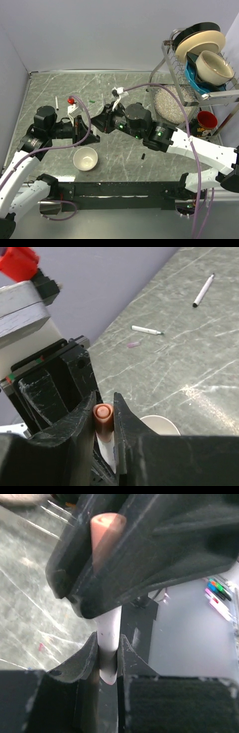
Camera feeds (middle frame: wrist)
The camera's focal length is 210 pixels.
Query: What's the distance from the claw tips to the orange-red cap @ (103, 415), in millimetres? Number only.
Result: 32
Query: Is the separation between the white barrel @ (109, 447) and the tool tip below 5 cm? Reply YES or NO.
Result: YES
